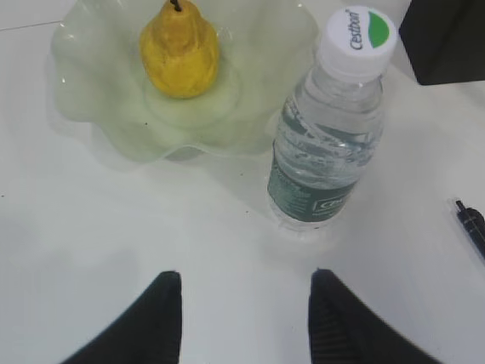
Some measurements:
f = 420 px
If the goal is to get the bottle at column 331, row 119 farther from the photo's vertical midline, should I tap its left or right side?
left
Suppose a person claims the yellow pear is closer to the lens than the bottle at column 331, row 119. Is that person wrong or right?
wrong
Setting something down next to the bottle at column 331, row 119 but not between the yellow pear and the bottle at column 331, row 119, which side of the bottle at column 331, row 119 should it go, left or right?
right
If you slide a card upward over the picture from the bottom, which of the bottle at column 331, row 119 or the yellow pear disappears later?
the yellow pear
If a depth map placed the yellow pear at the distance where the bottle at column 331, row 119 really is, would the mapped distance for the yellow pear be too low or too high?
too low
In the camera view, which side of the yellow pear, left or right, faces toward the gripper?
right
